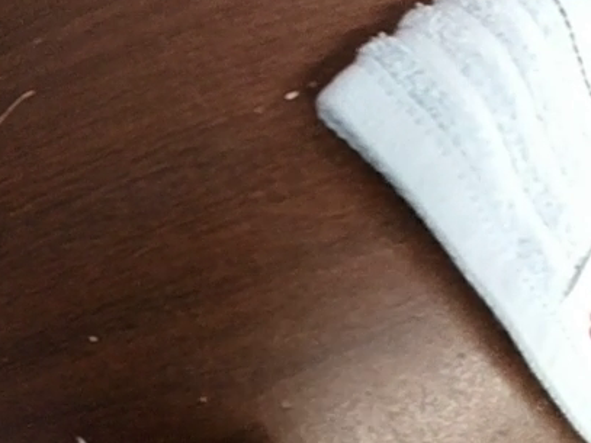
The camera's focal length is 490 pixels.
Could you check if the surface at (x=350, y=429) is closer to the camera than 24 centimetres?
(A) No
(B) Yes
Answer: B
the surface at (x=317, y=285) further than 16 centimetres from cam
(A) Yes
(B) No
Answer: B
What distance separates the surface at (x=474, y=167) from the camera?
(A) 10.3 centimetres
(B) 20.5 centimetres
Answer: A
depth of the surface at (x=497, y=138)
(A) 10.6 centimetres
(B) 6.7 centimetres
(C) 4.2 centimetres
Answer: A
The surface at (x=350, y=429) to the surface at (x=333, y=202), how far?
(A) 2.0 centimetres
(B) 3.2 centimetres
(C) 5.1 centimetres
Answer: C
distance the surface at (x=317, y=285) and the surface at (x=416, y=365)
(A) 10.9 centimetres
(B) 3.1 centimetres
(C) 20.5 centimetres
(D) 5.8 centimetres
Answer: B
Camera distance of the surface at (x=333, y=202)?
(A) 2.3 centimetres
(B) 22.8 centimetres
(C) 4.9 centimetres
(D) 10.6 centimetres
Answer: D
